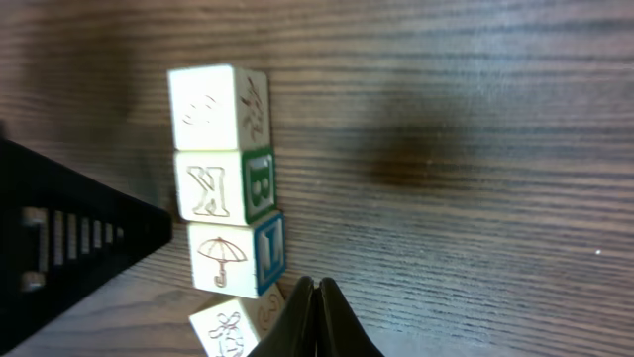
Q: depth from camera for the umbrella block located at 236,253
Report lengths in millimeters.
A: Roughly 127 millimeters.
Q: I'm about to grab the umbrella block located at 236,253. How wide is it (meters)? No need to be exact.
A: Roughly 0.04 meters.
